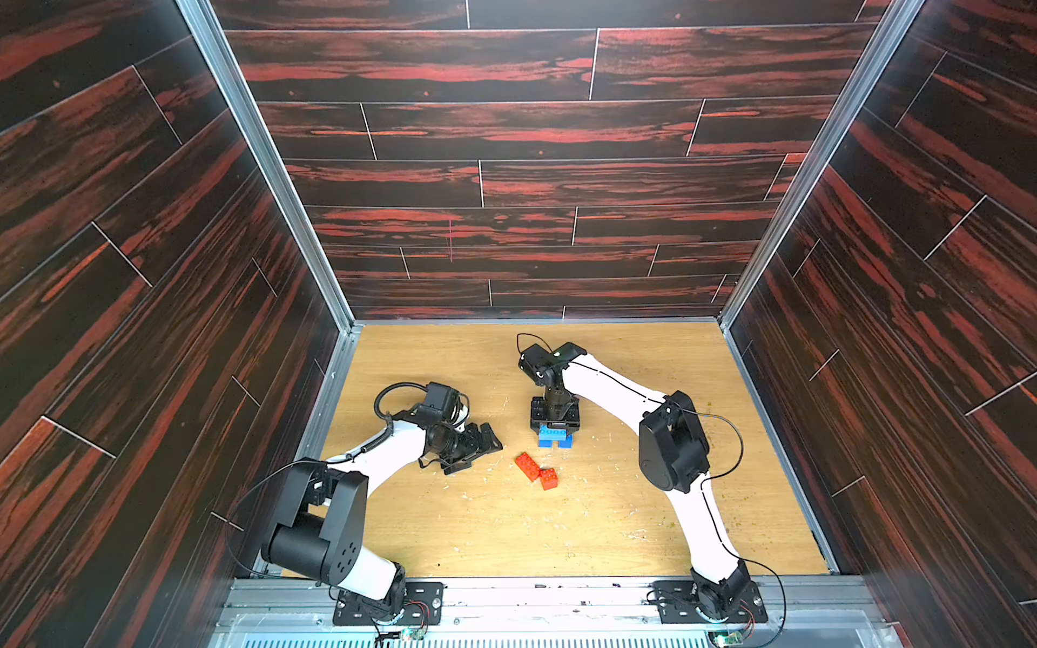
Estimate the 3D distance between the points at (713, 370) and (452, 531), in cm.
80.9
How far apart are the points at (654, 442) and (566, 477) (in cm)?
40.2
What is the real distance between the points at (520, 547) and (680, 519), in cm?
34.6
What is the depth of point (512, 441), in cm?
97.5
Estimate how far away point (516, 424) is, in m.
1.001
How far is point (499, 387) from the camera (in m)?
1.074
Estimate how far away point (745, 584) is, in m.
0.667
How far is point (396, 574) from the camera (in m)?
0.658
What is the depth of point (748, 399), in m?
1.047
